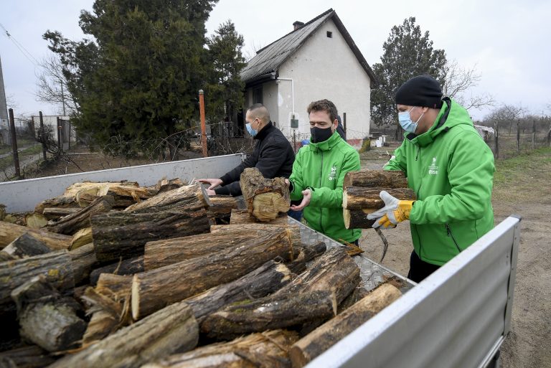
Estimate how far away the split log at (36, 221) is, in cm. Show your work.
Opposite edges: (25, 220), (47, 220)
Real span ≈ 19.4 cm
Span in the image = 47 - 25 = 22 px
Focal length ≈ 310 px
Depth = focal length · real span / span in the image = 310 · 19.4 / 22 = 273.4 cm
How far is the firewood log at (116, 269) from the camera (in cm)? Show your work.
Opposite edges: (89, 279), (144, 263)
Real span ≈ 33.7 cm
Span in the image = √((144 - 89)² + (279 - 263)²) = 57 px
Depth = focal length · real span / span in the image = 310 · 33.7 / 57 = 183.3 cm
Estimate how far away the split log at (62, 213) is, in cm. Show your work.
Opposite edges: (43, 209), (81, 209)
Real span ≈ 33.1 cm
Span in the image = 81 - 43 = 38 px
Depth = focal length · real span / span in the image = 310 · 33.1 / 38 = 270.0 cm
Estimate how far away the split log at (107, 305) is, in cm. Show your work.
Opposite edges: (101, 273), (101, 339)
Real span ≈ 30.9 cm
Span in the image = 339 - 273 = 66 px
Depth = focal length · real span / span in the image = 310 · 30.9 / 66 = 145.1 cm
